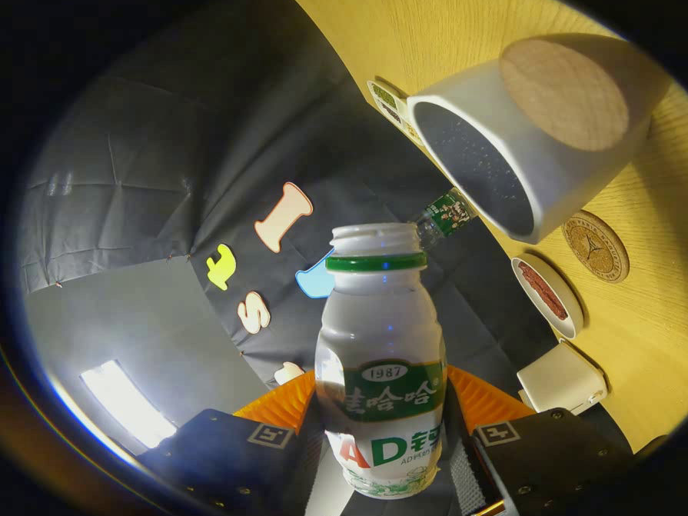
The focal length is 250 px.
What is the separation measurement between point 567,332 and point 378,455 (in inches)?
15.06

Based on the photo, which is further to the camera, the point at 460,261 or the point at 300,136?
the point at 300,136

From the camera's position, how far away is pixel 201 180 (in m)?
0.95

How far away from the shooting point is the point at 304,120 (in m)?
0.81

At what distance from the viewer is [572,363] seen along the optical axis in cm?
28.5

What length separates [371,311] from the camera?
8.9 centimetres

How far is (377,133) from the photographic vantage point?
772mm

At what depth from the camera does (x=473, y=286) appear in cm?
67.7

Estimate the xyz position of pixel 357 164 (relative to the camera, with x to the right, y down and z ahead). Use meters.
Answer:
(0.034, -0.368, 0.819)

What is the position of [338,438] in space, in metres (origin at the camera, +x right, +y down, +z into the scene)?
(-0.008, 0.096, 0.089)

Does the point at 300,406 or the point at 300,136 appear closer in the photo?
the point at 300,406

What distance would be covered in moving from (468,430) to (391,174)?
81.4 centimetres

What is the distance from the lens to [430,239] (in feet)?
1.21

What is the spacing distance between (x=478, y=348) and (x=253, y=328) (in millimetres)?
1009

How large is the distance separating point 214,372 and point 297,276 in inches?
45.15

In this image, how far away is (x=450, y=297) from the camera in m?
0.71

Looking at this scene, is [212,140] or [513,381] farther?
[212,140]

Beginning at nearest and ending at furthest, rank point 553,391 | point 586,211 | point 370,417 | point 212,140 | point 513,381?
point 370,417 → point 586,211 → point 553,391 → point 513,381 → point 212,140

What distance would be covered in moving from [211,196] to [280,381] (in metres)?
1.07

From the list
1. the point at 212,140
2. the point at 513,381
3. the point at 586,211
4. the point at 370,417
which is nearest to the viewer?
the point at 370,417

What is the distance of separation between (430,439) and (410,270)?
0.09 m

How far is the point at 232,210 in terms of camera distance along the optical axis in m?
1.08

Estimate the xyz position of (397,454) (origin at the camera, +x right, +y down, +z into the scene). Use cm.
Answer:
(1.8, 10.2, 7.9)
